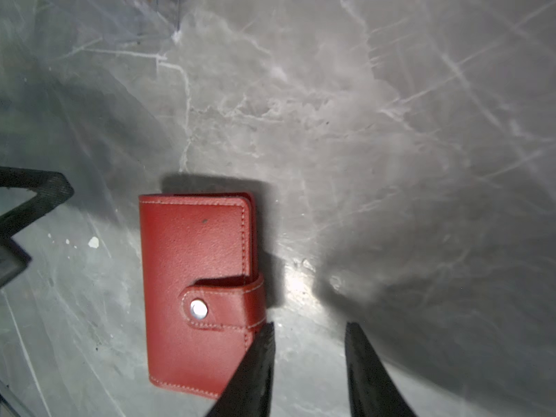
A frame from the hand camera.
**Tell me how far into the scene pixel (118,45) sits, measured from the camera.**
The camera is 17.1 centimeters from pixel (118,45).

**Which one is closer up, pixel (195,22) or pixel (366,274)?**
Pixel (366,274), I think.

**How big is the depth gap between pixel (138,338) and pixel (371,370)?**
Depth difference is 11.8 centimeters.

